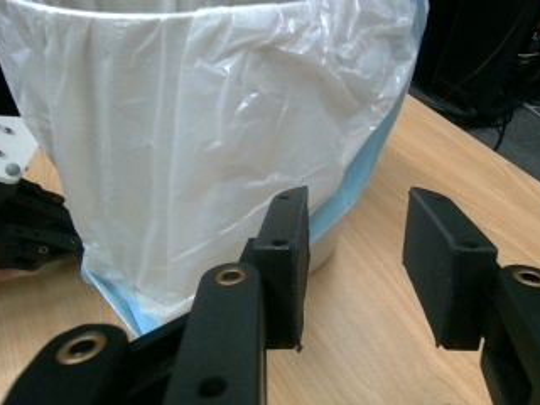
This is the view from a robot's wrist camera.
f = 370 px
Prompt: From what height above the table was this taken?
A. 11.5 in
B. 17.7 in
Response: A.

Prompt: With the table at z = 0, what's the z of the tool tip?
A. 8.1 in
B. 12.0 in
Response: A.

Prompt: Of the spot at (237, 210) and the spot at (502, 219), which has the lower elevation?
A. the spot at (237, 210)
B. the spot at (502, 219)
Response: B.

